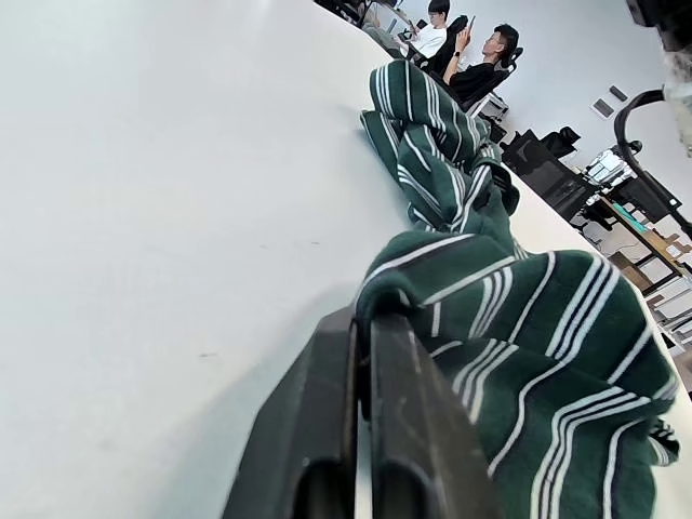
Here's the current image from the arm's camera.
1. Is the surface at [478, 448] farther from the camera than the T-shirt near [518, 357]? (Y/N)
N
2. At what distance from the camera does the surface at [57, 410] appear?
I'd say 6.8 centimeters.
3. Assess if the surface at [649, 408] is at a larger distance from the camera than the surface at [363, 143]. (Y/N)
N
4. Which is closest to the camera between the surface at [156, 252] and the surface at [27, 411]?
That would be the surface at [27, 411].
